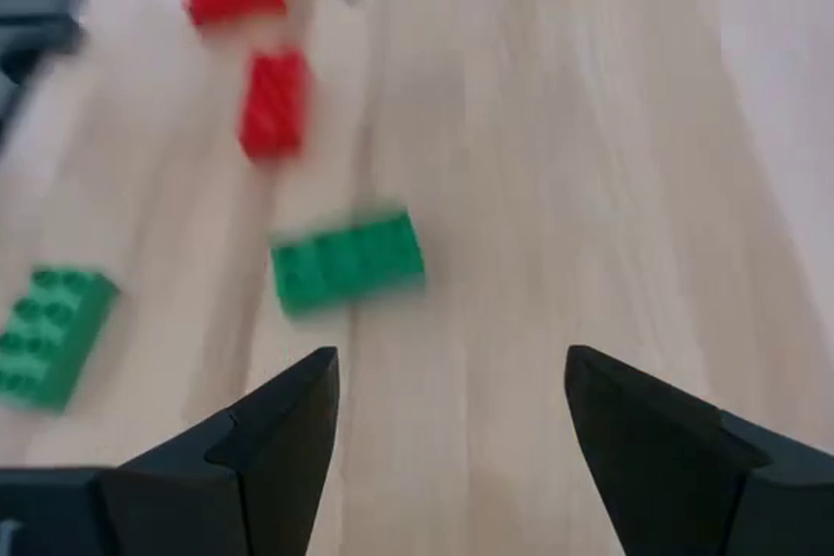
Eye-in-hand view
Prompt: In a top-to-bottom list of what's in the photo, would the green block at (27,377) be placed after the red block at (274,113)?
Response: yes

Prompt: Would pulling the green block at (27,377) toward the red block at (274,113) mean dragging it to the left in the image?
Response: no

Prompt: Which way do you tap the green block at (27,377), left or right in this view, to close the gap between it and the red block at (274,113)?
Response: right

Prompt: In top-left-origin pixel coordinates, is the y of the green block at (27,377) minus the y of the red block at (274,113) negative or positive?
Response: positive

